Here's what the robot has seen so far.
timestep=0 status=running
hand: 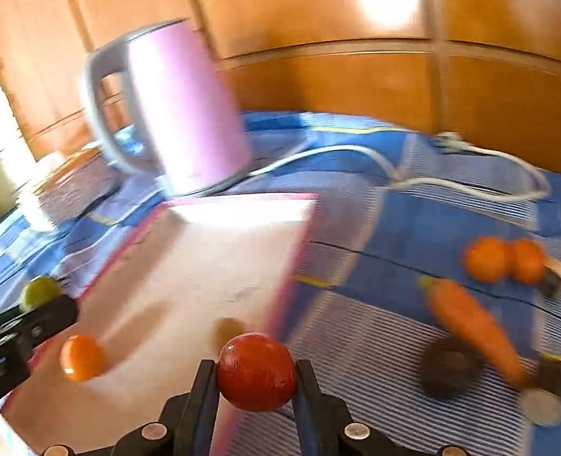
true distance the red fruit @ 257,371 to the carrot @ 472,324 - 15.4 cm.
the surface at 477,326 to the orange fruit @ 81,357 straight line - 27.9 cm.
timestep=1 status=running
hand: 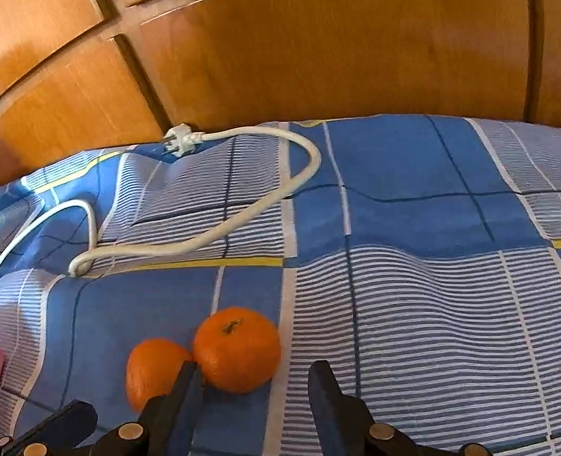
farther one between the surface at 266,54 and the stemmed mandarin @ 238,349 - The surface at 266,54.
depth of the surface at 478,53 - 23.4 cm.
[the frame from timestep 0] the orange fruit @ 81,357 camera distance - 19.8 cm.
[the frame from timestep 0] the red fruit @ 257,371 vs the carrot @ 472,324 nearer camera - The red fruit.
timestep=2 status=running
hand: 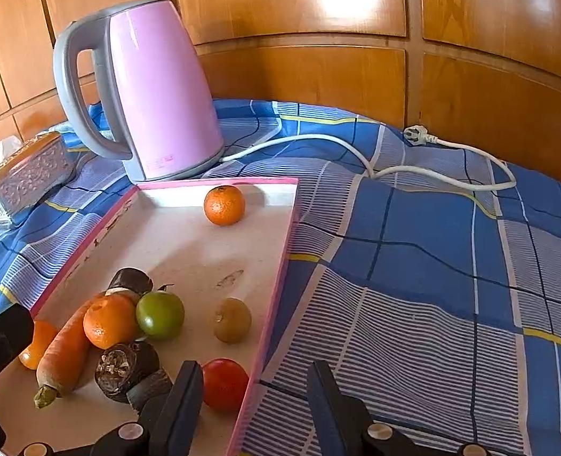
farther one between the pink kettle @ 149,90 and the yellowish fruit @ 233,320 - The pink kettle.
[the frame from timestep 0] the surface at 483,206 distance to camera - 30.2 cm.
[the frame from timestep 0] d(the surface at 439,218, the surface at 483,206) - 6.8 cm.
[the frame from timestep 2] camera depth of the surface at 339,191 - 32.8 cm.
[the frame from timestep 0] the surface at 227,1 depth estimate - 45.3 cm.
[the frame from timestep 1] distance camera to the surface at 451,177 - 20.5 cm.
